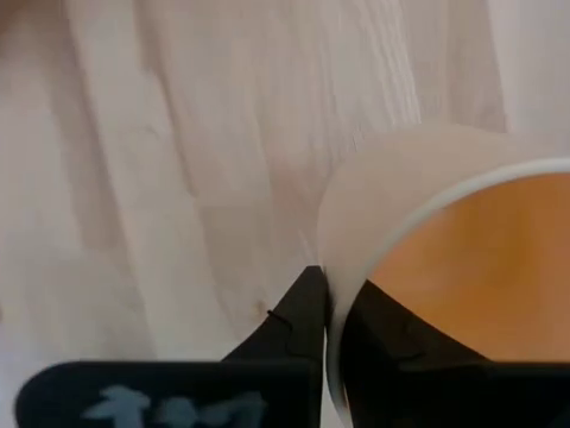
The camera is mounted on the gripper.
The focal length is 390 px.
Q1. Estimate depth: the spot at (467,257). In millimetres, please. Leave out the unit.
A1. 152

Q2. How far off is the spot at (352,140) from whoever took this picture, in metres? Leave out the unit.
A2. 0.220

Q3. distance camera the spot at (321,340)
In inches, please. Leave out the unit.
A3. 2.5

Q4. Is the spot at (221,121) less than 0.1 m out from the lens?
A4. no

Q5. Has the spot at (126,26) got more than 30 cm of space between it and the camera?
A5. no

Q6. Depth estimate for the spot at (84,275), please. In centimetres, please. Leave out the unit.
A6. 23.6

